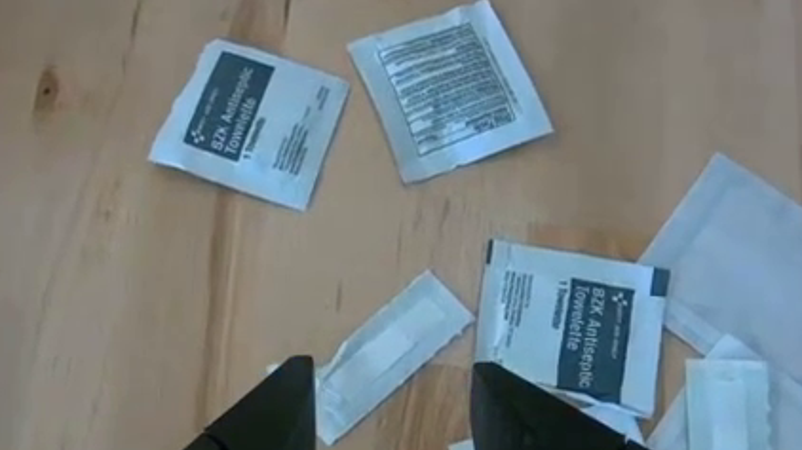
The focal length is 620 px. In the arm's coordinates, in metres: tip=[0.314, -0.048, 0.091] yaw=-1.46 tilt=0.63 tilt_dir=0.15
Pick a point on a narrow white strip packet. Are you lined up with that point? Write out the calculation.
Narrow white strip packet: pixel (394, 354)
Spot straight below the gripper: (385, 414)
Gap right in the picture ≈ 0.003 m
Gap up in the picture ≈ 0.019 m
Picture right, in the arm's axes = (cos(yaw), sin(yaw)) = (cos(-1.46), sin(-1.46)) = (0.111, -0.994)
Picture up, in the arm's axes = (-sin(yaw), cos(yaw)) = (0.994, 0.111)
Move = gap right × picture right + gap up × picture up = 0.003 × (0.111, -0.994) + 0.019 × (0.994, 0.111) = (0.019, -0.001) m
Target = tip + move = (0.314, -0.048) + (0.019, -0.001) = (0.333, -0.049) m
Length of the move = √(0.019² + (-0.001)²) = 0.019 m
Lined up (within 0.02 m)? 0.019 < 0.02, so yes
